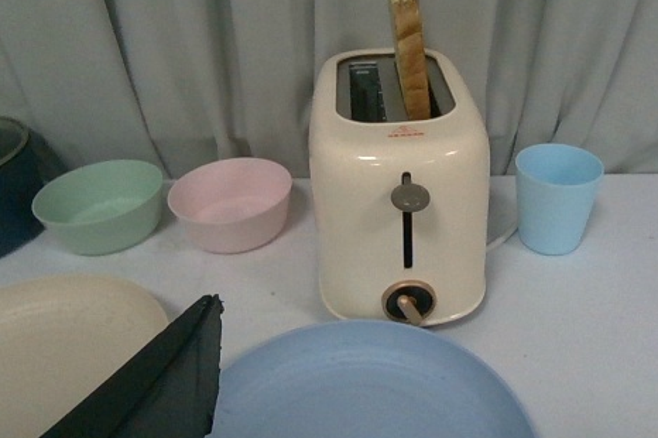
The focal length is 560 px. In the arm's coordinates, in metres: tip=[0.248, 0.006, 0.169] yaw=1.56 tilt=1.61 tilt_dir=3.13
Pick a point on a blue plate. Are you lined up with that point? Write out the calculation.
Blue plate: at (369, 413)
Spot straight below the gripper: below the image
Gap right in the image ≈ -0.025 m
Gap up in the image ≈ 0.174 m
Image right, in the arm's axes = (cos(yaw), sin(yaw)) = (cos(1.56), sin(1.56)) = (0.011, 1.000)
Image up, in the arm's axes = (-sin(yaw), cos(yaw)) = (-1.000, 0.011)
Move = gap right * image right + gap up * image up = -0.025 * (0.011, 1.000) + 0.174 * (-1.000, 0.011) = (-0.174, -0.023) m
New position = tip + move = (0.248, 0.006) + (-0.174, -0.023) = (0.074, -0.017) m
Distance to move = sqrt((-0.174)^2 + (-0.023)^2) = 0.176 m
Lined up (within 0.02 m)? 0.176 >= 0.02, so no
